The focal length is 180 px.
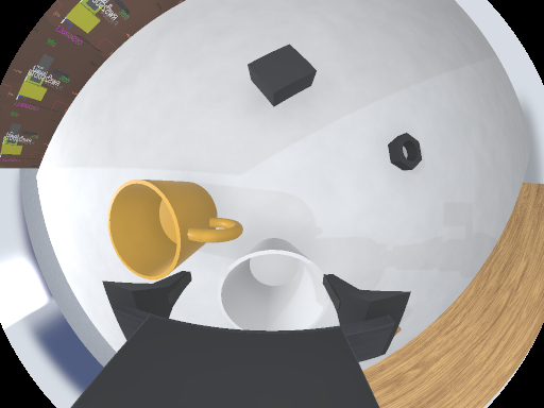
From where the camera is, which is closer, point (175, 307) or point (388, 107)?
point (388, 107)

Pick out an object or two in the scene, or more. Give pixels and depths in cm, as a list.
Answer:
- block (282,74): 15.1 cm
- mug (154,227): 18.1 cm
- nut (410,150): 17.8 cm
- cup (273,289): 19.3 cm

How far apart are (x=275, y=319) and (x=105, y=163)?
1.014 ft

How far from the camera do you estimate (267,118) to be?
0.187m

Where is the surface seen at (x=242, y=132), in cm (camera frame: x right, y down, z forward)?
(-3.2, -7.8, 18.9)

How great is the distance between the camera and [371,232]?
196 millimetres

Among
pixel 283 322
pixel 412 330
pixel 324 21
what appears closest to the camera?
pixel 283 322

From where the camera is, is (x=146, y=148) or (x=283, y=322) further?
(x=146, y=148)

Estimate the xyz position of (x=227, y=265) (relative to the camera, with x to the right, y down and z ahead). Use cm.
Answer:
(-5.1, 7.1, 20.2)

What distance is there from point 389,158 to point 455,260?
0.238m

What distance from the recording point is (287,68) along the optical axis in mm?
150

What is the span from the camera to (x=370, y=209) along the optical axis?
0.194 meters

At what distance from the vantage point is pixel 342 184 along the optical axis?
19.2 cm

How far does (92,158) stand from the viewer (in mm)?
193

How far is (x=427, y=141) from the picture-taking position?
0.603 feet

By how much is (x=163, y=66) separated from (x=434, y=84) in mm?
424

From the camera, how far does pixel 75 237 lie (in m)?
0.207

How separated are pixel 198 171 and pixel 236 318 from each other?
15.5 centimetres
